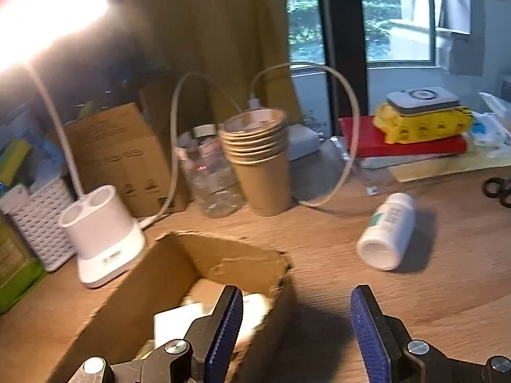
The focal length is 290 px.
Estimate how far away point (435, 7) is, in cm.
156.6
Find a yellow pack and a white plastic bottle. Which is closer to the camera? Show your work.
Yellow pack: pixel (398, 128), depth: about 34.8 cm
White plastic bottle: pixel (383, 244), depth: about 24.0 cm
Comparison: 24.0 < 34.8
Closer to the camera: white plastic bottle
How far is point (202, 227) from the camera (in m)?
0.35
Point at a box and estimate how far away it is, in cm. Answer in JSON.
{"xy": [116, 149], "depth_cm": 30.8}
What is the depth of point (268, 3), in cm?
31.1
